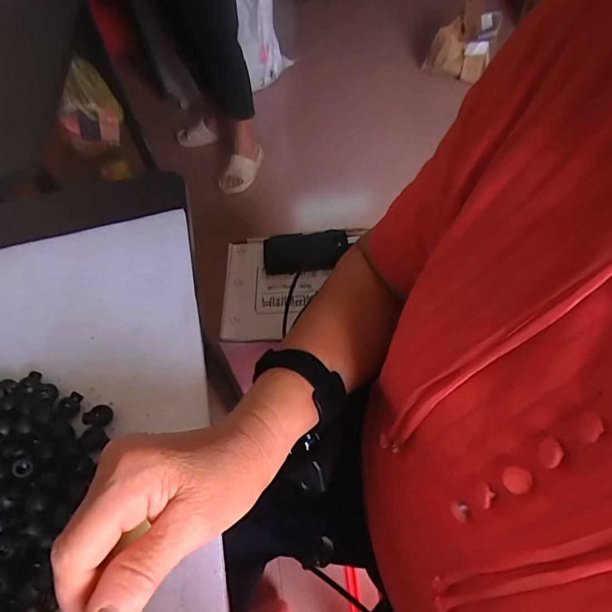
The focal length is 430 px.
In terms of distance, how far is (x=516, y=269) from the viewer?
0.710 ft

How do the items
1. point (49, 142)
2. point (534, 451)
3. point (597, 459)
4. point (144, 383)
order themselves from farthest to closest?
point (49, 142)
point (144, 383)
point (534, 451)
point (597, 459)

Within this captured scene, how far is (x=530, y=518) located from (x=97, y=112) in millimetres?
1248

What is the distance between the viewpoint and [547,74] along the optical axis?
20.4 centimetres

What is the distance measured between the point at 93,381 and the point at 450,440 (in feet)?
0.858

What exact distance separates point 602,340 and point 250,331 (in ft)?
1.880

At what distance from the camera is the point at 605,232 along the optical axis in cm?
18.4

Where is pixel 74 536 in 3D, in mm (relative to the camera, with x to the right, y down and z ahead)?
(-105, 105, 195)

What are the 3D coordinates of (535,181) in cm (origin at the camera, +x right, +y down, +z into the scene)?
(11.4, -6.2, 21.3)

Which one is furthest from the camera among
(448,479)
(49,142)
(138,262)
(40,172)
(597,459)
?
(40,172)

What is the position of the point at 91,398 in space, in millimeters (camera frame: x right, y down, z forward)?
(-161, 70, 323)

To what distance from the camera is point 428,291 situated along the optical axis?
270mm

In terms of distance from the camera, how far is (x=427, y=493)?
0.262 m

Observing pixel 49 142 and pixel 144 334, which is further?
pixel 49 142

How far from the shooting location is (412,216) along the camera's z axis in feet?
1.048

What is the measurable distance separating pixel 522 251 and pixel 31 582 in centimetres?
32.9

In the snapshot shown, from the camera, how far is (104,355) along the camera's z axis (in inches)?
13.70

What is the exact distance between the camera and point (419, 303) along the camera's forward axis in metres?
0.276

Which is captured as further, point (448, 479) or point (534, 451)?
point (448, 479)

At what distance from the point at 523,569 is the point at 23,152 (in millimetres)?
1433

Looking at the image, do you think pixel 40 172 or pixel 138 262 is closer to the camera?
pixel 138 262

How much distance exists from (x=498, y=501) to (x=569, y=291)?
10.7 centimetres

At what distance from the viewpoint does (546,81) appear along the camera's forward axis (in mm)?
204
